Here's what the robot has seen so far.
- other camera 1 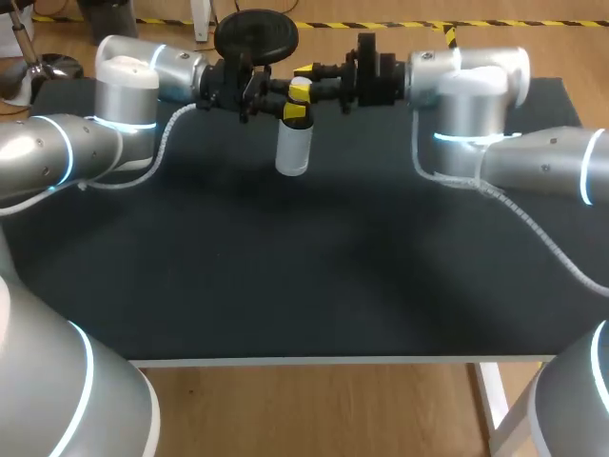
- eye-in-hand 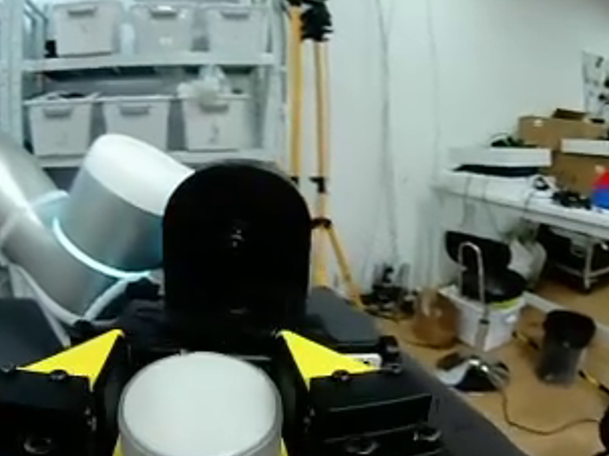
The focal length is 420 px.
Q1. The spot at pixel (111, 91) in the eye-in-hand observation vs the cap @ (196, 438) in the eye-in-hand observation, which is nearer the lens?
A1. cap @ (196, 438) in the eye-in-hand observation

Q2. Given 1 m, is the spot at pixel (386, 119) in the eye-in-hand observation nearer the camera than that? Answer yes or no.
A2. No.

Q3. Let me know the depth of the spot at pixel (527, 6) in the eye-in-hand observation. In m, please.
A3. 2.84

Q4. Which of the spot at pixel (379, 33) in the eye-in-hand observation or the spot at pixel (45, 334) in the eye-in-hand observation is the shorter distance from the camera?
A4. spot at pixel (45, 334) in the eye-in-hand observation

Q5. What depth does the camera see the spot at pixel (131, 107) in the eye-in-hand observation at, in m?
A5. 1.52

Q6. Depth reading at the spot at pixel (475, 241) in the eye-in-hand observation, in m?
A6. 1.54

